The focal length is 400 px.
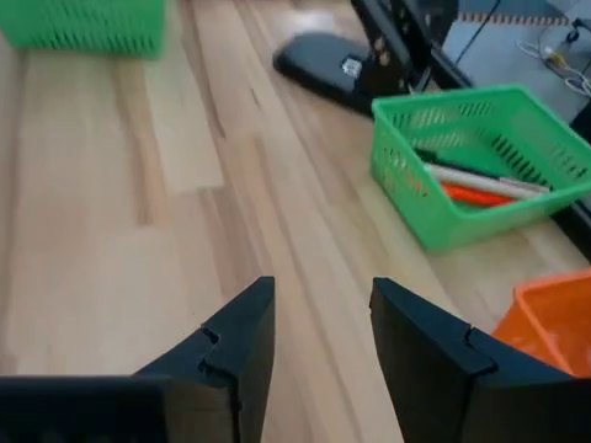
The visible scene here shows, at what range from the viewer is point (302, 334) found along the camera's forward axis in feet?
0.759

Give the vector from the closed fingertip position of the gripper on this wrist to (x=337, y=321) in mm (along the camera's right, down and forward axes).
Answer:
(16, 41, 131)

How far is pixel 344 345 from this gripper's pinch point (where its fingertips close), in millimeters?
135

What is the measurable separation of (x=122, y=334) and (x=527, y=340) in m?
0.211

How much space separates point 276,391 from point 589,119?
219.2cm

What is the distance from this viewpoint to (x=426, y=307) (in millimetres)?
86

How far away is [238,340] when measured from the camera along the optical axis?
0.227 feet

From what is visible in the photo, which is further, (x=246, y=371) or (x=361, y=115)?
(x=361, y=115)

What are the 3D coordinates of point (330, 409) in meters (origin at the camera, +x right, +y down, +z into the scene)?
(0.018, 0.098, 0.209)

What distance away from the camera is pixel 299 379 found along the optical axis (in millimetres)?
215

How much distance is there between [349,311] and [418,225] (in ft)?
0.275

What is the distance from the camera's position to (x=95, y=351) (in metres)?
0.206

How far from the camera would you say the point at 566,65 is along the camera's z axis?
7.820ft

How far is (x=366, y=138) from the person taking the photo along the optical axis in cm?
35.3

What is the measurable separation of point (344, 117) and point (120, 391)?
1.163ft

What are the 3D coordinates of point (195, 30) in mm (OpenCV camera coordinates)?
(-105, -200, 416)

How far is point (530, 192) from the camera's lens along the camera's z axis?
30.3 centimetres

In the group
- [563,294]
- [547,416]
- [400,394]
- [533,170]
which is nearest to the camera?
[547,416]

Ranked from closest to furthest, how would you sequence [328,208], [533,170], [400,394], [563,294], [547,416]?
1. [547,416]
2. [400,394]
3. [563,294]
4. [328,208]
5. [533,170]

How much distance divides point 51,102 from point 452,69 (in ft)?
1.233

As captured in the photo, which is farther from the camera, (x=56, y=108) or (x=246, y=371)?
(x=56, y=108)

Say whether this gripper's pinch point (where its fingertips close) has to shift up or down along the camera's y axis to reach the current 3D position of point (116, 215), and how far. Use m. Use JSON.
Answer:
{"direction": "up", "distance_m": 0.023}

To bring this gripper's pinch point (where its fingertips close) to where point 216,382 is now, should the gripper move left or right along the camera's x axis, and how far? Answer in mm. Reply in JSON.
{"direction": "left", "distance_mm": 20}

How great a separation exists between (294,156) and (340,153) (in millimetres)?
40

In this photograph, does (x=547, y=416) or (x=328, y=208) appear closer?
(x=547, y=416)

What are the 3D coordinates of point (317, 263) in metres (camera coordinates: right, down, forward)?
(0.014, 0.028, 0.263)

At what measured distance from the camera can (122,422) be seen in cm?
3.5
